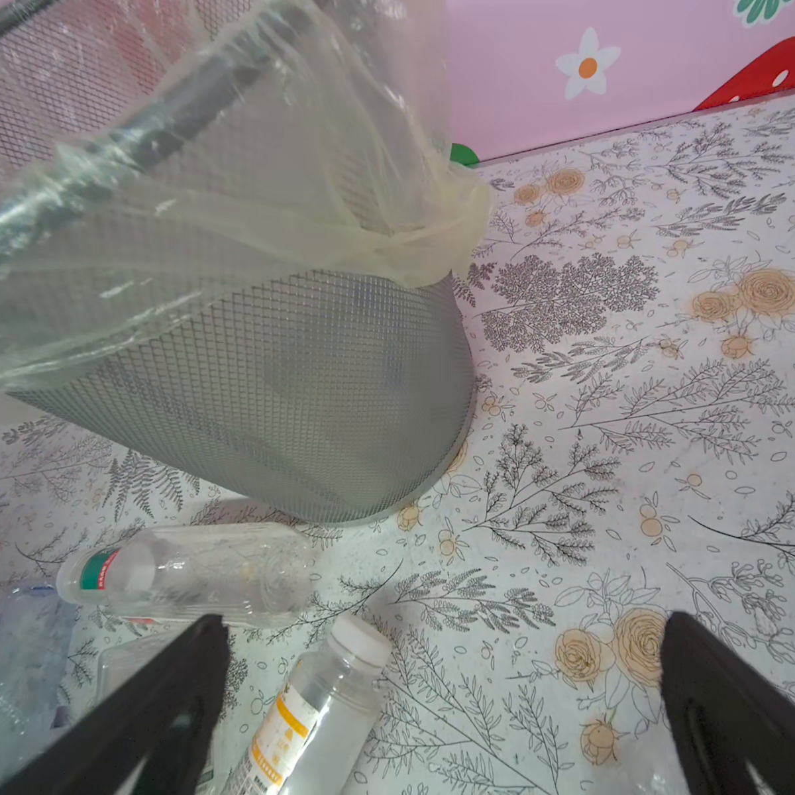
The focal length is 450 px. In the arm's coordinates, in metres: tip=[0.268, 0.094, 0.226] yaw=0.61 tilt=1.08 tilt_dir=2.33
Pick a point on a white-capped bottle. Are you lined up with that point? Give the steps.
White-capped bottle: at (326, 710)
Spot straight below the gripper: (543, 693)
Offset right in the picture ≈ -0.117 m
Offset up in the picture ≈ -0.010 m
Picture right, in the arm's axes = (cos(yaw), sin(yaw)) = (cos(0.61), sin(0.61)) = (0.820, 0.573)
Picture up, in the arm's axes = (-sin(yaw), cos(yaw)) = (-0.573, 0.820)
Move = offset right × picture right + offset up × picture up = -0.117 × (0.820, 0.573) + (-0.010) × (-0.573, 0.820) = (-0.090, -0.075) m
Target = tip + move = (0.268, 0.094) + (-0.090, -0.075) = (0.178, 0.019) m
Length of the move = √((-0.090)² + (-0.075)²) = 0.117 m
Lined up (within 0.02 m)? 0.117 ≥ 0.02, so no
